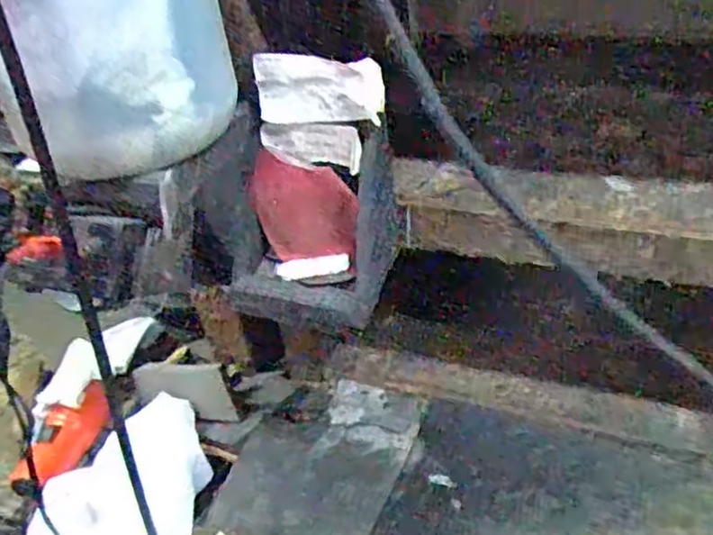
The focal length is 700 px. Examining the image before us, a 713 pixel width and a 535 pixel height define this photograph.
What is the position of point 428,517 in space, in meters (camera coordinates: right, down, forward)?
(0.055, 0.192, 0.541)

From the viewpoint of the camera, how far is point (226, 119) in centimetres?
46.1

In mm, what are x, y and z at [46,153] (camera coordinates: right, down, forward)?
(-172, -63, 389)

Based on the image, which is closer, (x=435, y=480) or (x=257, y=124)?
(x=257, y=124)

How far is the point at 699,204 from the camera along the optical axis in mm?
471

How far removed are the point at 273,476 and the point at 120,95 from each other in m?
0.34

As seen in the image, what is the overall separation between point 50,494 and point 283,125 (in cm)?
36.0

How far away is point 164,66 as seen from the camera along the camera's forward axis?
0.40 meters

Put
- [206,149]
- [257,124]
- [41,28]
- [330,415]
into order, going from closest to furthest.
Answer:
[41,28] → [206,149] → [257,124] → [330,415]

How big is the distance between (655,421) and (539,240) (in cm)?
17.8

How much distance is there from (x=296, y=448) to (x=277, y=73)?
316 millimetres

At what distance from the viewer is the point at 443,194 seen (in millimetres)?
534

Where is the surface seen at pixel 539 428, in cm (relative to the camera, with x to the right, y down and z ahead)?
(15.3, 13.4, 58.8)

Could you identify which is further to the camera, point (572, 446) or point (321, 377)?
point (321, 377)

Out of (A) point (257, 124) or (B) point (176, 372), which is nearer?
(A) point (257, 124)

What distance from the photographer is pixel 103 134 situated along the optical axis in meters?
0.40

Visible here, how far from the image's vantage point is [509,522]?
1.740ft

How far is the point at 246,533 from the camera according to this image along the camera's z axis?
53.9cm

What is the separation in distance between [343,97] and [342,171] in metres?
0.05

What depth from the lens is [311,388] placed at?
67.3cm

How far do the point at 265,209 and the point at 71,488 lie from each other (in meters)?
0.31

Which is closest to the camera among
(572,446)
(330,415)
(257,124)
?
(257,124)

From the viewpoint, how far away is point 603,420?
58.2cm
